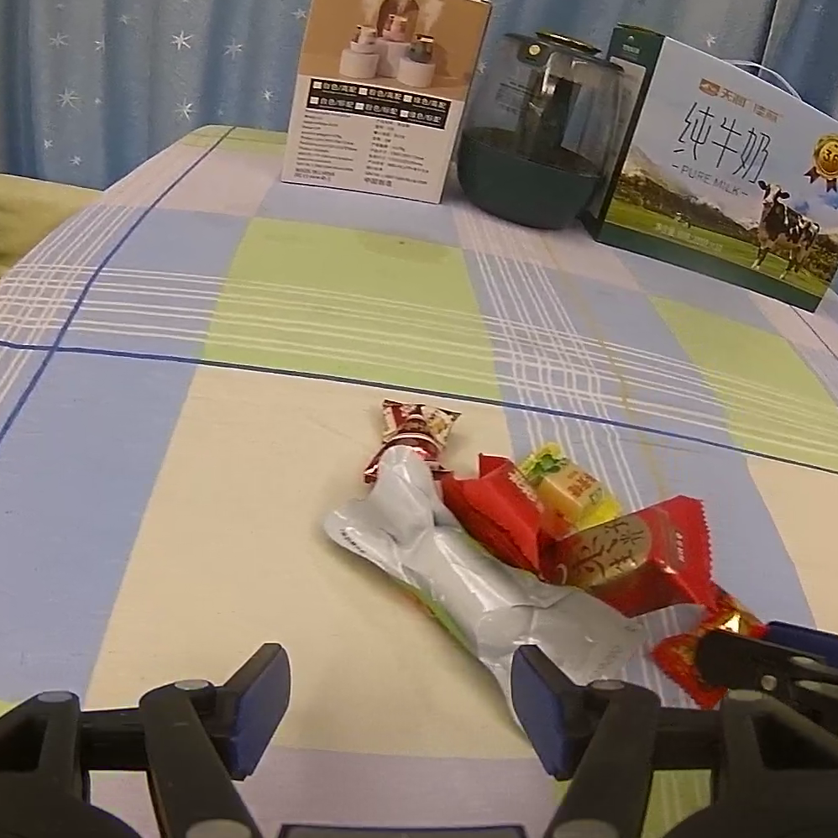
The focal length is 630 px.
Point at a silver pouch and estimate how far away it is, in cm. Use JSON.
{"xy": [487, 595], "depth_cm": 19.9}
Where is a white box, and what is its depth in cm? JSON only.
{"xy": [382, 100], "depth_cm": 41.4}
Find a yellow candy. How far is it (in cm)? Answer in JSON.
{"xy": [567, 486], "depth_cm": 25.5}
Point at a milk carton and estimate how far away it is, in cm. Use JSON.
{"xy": [739, 175], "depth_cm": 44.7}
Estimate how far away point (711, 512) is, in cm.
28.4
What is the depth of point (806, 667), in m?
0.158
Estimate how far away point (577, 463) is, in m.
0.288
